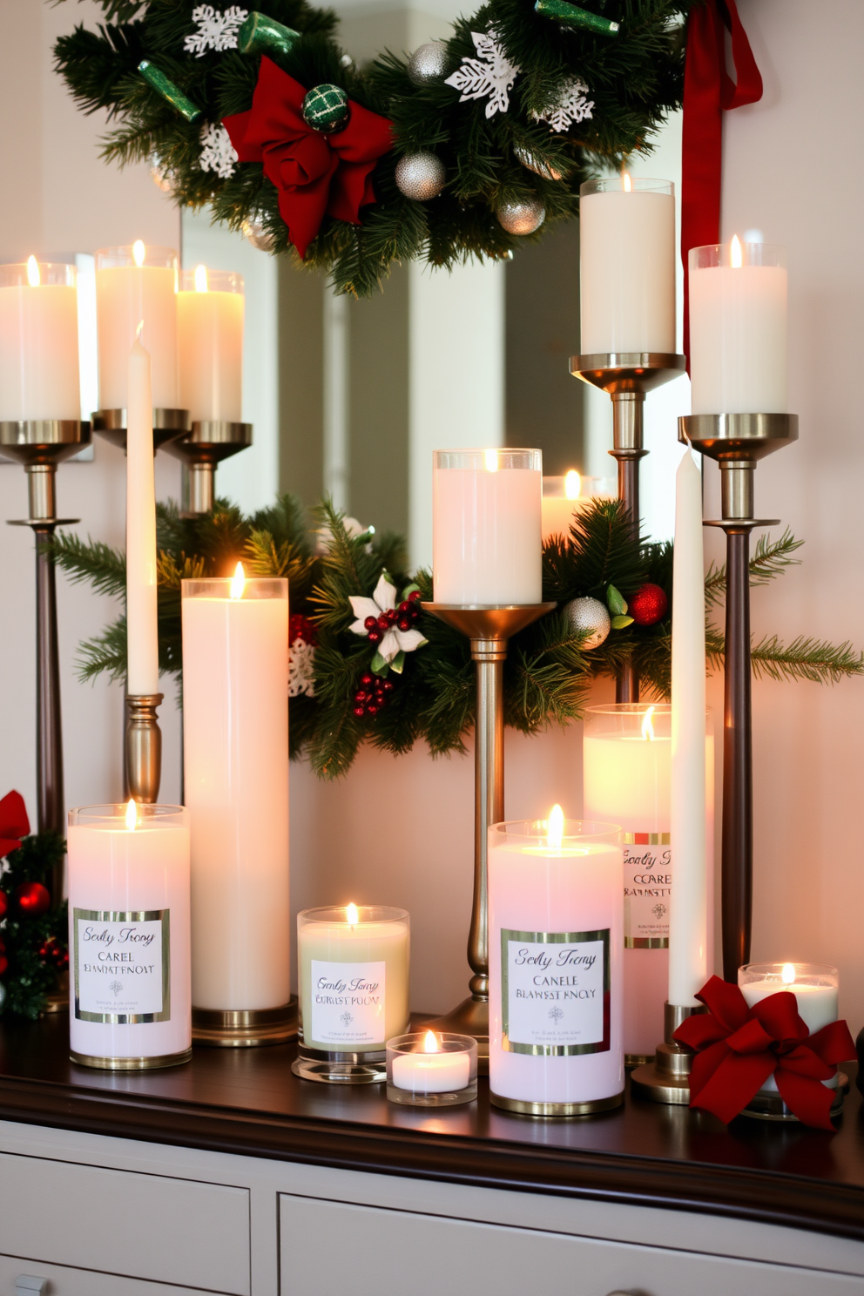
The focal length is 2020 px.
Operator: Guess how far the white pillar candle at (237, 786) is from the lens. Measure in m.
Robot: Somewhere near 1.255 metres.
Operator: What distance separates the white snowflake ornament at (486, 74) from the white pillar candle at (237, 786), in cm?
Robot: Around 46.9 centimetres, point to point.
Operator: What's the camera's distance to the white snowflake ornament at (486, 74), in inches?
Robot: That's 49.5 inches.
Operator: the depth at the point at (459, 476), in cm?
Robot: It's about 117.2 centimetres away.
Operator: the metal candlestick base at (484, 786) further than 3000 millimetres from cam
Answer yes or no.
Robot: No.
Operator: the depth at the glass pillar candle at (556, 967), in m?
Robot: About 1.101 metres from the camera.
